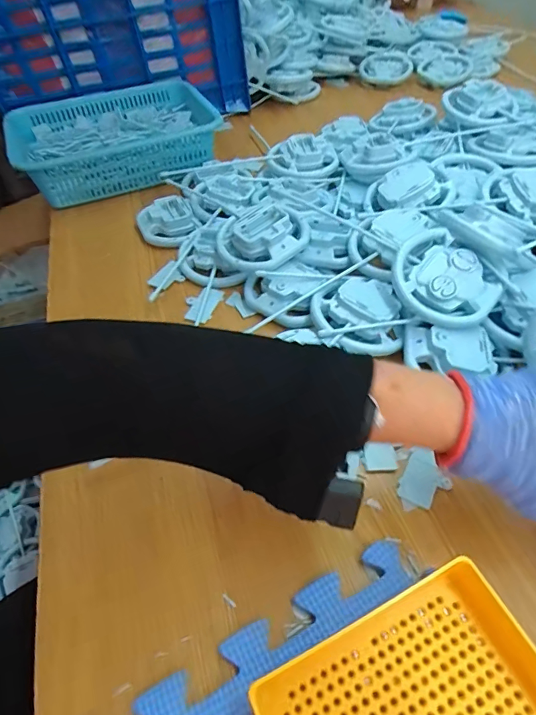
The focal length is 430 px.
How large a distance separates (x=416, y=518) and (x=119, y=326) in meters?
0.26

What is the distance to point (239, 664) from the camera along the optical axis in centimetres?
26.3

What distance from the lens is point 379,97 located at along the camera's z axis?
100.4 cm

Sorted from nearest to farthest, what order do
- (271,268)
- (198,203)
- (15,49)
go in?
(271,268), (198,203), (15,49)

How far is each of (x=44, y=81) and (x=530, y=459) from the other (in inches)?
34.49

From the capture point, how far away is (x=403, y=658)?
0.25m

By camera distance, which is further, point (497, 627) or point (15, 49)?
point (15, 49)

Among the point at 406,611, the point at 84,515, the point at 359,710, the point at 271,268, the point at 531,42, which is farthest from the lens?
the point at 531,42

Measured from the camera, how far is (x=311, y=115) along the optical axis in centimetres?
99.3

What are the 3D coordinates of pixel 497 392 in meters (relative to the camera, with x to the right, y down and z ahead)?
(0.136, 0.021, 0.255)

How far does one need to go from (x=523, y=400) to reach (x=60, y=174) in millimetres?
644

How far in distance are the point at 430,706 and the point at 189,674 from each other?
14.0 cm

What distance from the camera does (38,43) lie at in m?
0.68

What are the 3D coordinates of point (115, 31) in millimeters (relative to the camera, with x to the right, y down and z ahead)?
(-260, -557, 735)

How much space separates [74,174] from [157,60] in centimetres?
31.9

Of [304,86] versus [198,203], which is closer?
[198,203]

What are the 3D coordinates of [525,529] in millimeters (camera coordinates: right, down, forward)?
(190, 127, 318)

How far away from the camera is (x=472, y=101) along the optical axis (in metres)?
0.65

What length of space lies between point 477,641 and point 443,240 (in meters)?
0.34

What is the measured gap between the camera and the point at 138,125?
2.336 ft

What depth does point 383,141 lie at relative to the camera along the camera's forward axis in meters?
0.61

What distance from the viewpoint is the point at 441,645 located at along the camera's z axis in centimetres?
25.6

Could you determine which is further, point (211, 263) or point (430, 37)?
point (430, 37)
